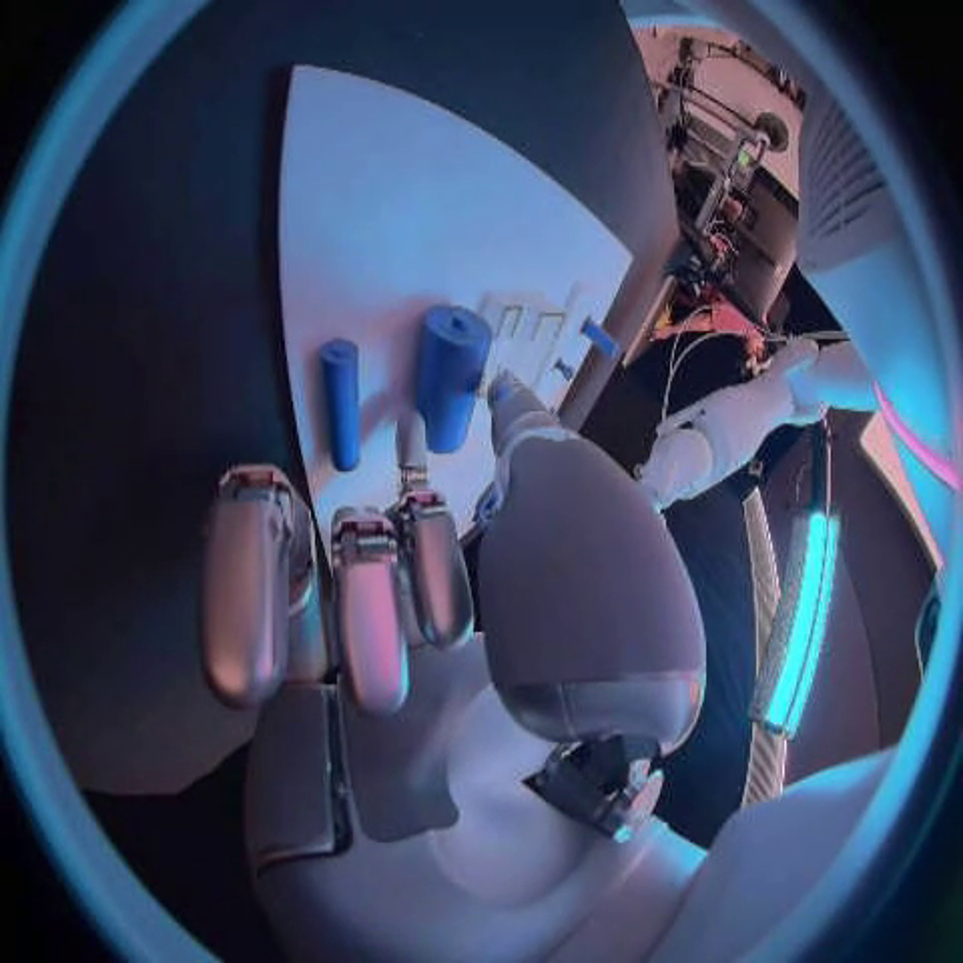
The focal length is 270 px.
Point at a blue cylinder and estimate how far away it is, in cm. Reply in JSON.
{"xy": [456, 342], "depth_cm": 11.0}
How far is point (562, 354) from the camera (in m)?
0.272
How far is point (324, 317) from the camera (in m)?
0.086
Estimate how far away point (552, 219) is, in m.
0.139
